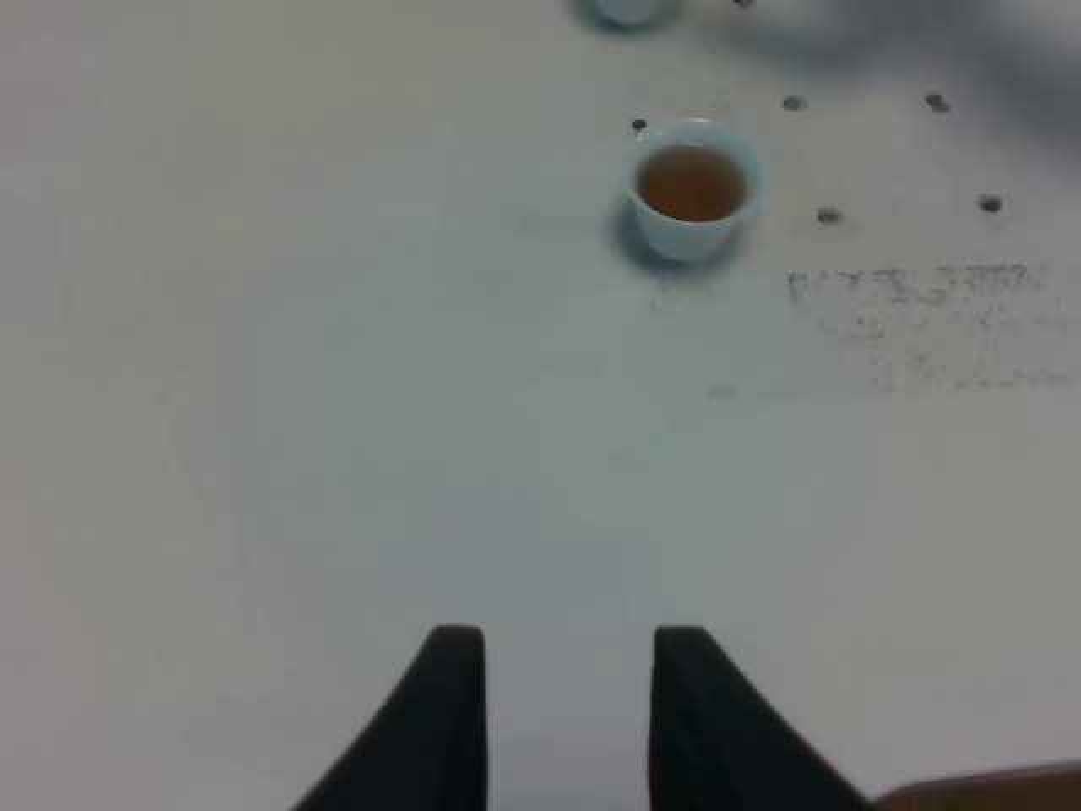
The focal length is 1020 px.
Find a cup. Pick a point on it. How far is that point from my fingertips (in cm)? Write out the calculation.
Where the fingertips would meet: pixel (578, 661), depth: about 12.4 cm
Cup: pixel (681, 240), depth: about 40.6 cm
Forward = object depth - fingertip depth = 40.6 - 12.4 = 28.2 cm
Right of the fingertips: about 4.9 cm
Down from the fingertips: about -9.8 cm
Straight-line distance = sqrt(forward^2 + right^2 + down^2) = sqrt(28.2^2 + 4.9^2 + (-9.8)^2) = 30.3 cm
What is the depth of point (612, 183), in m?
0.451
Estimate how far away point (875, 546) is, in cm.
36.2
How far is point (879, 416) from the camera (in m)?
0.390
